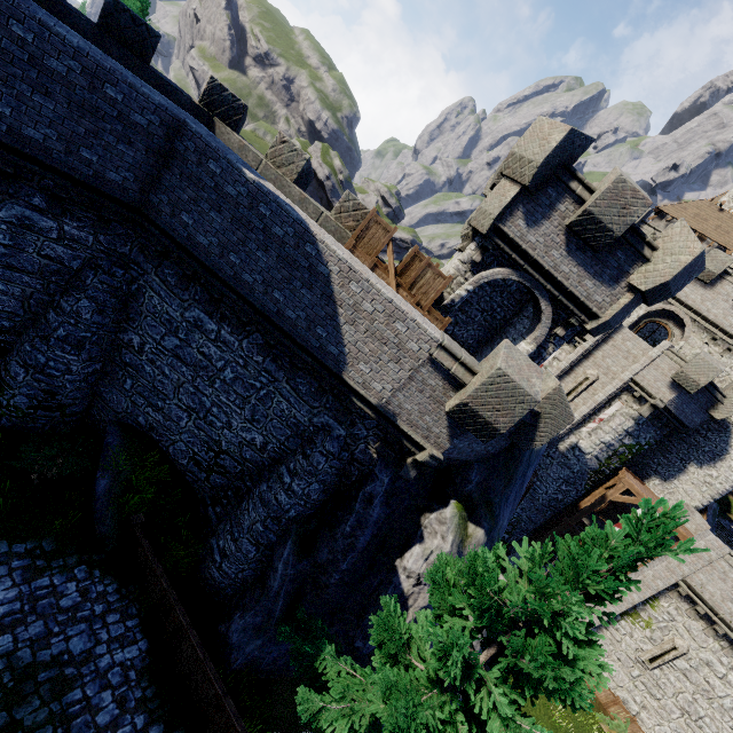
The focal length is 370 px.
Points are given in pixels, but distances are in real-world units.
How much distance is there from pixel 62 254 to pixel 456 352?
11.0m

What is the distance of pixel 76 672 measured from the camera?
8.25 meters

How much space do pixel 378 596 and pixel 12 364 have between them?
12863 mm

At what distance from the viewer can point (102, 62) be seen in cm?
766

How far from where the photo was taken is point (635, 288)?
11.8 metres

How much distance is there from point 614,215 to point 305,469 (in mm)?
12002

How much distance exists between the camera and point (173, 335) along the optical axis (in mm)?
11234

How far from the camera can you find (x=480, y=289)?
55.7 feet

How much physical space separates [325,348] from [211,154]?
552cm

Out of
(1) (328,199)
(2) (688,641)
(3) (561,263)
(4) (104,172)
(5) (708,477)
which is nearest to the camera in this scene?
(4) (104,172)

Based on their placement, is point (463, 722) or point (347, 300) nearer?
point (463, 722)

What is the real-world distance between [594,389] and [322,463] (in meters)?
20.8

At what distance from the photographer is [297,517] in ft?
37.0

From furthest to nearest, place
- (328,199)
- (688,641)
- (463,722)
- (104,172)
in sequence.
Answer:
(328,199)
(688,641)
(104,172)
(463,722)

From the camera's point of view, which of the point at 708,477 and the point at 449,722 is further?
the point at 708,477

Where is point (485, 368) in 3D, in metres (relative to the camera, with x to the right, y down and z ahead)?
(2.99, 0.04, 9.26)

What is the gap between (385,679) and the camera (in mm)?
6164

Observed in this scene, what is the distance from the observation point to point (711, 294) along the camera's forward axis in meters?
23.9

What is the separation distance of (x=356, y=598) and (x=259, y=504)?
4.20 m

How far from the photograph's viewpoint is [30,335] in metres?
10.7

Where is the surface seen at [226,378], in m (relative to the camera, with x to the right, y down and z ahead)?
(-4.35, 0.37, 11.37)

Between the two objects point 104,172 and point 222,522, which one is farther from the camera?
point 222,522

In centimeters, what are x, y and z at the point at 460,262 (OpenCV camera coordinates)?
(337, -370, 1308)
